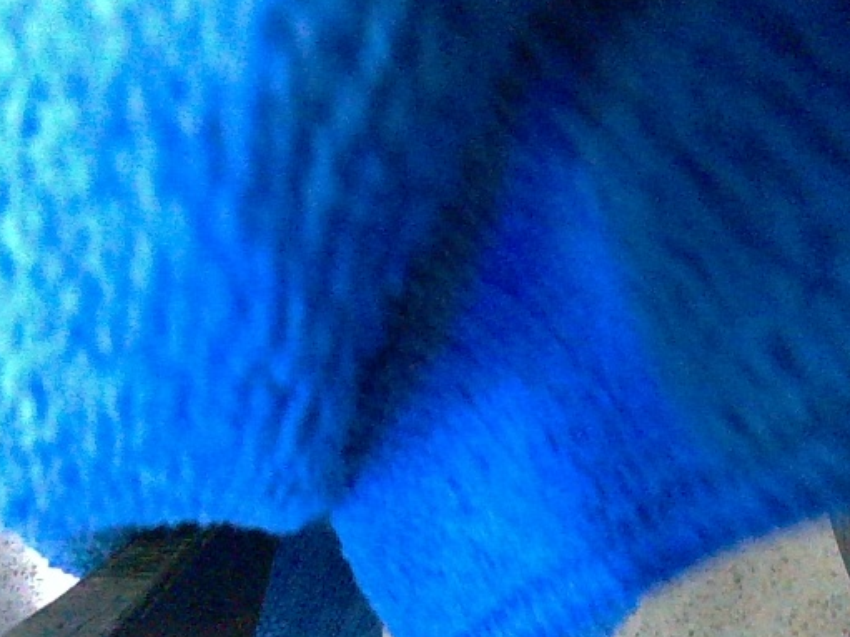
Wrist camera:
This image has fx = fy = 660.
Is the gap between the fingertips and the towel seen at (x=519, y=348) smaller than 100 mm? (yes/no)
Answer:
yes
